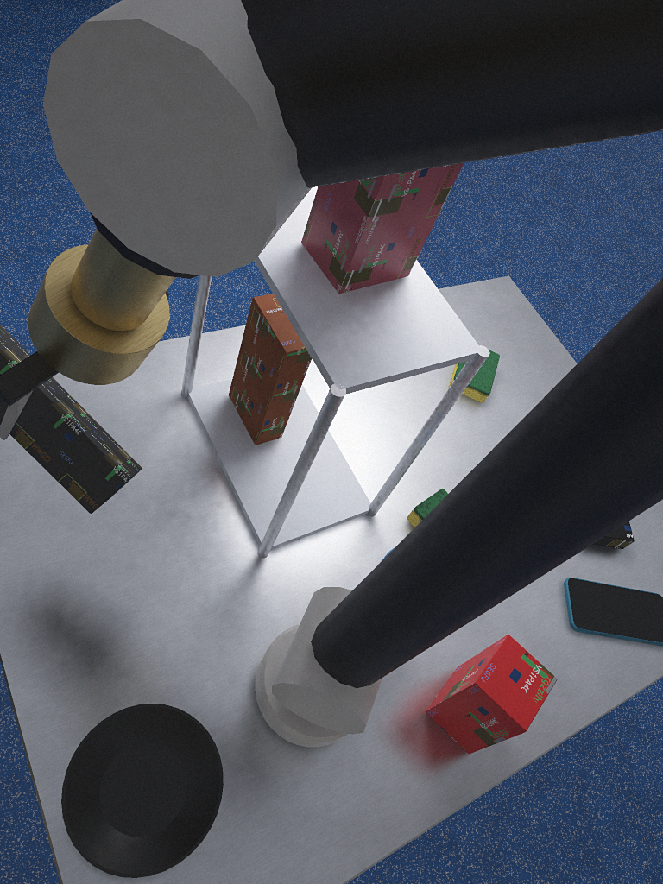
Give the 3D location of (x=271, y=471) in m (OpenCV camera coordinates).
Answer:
(-0.076, 0.038, 0.852)

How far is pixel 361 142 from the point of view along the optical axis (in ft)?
0.735

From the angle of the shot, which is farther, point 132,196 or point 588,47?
point 132,196

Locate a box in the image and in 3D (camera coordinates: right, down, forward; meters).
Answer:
[492, 696], at (0.154, 0.244, 0.645)

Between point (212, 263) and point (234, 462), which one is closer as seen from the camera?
point (212, 263)

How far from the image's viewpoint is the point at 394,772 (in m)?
0.704

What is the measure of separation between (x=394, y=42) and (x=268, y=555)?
25.84 inches

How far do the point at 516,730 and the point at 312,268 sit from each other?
477 millimetres

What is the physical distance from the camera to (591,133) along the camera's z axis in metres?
0.204

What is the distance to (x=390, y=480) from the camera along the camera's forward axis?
0.798m

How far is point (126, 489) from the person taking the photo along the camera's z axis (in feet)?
2.612

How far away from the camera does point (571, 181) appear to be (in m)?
2.891

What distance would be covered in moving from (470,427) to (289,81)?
2.684 ft

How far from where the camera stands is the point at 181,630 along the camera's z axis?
0.724m

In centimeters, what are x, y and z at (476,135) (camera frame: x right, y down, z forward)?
(4.5, -9.6, 21.0)

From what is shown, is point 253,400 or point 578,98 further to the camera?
point 253,400

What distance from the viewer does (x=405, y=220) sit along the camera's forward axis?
565 mm

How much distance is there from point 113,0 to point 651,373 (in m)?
3.144
